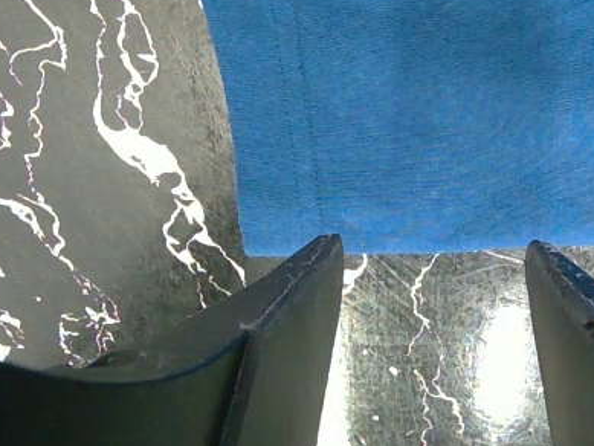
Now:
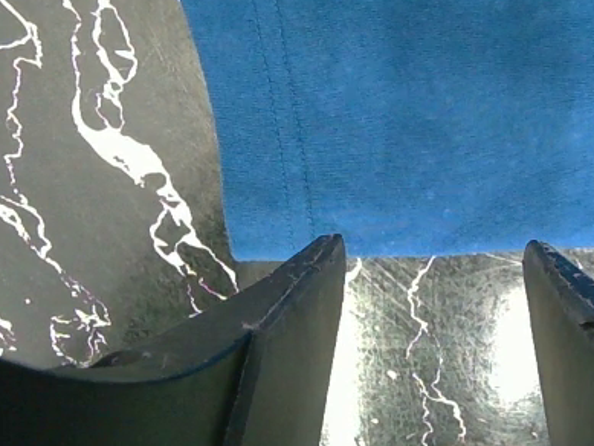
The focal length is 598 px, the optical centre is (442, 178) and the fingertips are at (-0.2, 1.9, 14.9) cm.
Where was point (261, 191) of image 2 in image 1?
[274, 189]
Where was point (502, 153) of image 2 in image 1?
[502, 154]
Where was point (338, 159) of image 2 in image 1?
[347, 159]
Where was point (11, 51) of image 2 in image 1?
[37, 53]
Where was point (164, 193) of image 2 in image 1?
[178, 192]
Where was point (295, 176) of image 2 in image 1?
[306, 175]
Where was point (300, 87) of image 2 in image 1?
[313, 90]
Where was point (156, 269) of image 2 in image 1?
[167, 267]
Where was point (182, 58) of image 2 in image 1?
[202, 62]
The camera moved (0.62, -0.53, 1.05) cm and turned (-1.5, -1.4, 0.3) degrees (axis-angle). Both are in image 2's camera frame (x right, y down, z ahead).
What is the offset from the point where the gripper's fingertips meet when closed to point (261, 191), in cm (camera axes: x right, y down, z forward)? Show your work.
In image 1: (274, 189)
Lens distortion: small
With the camera's turn undone = (274, 189) rotated by (1.5, 1.4, -0.3) degrees = (290, 174)
Shift in x = 290 - 261 = 29 px
Pixels from centre = 290 - 442 = -152 px
Depth = (focal length * move right - pixels from centre * move ahead) / shift = (598 * 0.62 - (-152) * 1.05) / 29 = (370.76 - (-159.6)) / 29 = 530.36 / 29 = 18.3 cm
Right of the camera = (x - centre x) * depth / focal length = (261 - 442) * 18.3 / 598 = -5.5 cm
Down from the camera = (y - centre y) * depth / focal length = (191 - 178) * 18.3 / 598 = 0.4 cm
Offset = (right, down, depth) - fingertips = (-5.5, 0.4, 18.3) - (-0.2, 1.9, 14.9) = (-5.3, -1.5, 3.4) cm
Between the fingers? no
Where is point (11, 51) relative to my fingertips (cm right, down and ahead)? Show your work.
In image 1: (37, 53)
Lens distortion: small
With the camera's turn undone = (37, 53) rotated by (1.5, 1.4, -0.3) degrees = (55, 41)
Shift in x = 55 - 11 = 44 px
Pixels from centre = 55 - 442 = -387 px
Depth = (focal length * move right - pixels from centre * move ahead) / shift = (598 * 0.62 - (-387) * 1.05) / 44 = (370.76 - (-406.35)) / 44 = 777.11 / 44 = 17.7 cm
Right of the camera ≈ -13.0 cm
Down from the camera ≈ -3.8 cm
Offset = (right, down, depth) - fingertips = (-13.0, -3.8, 17.7) - (-0.2, 1.9, 14.9) = (-12.8, -5.7, 2.8) cm
Between the fingers? no
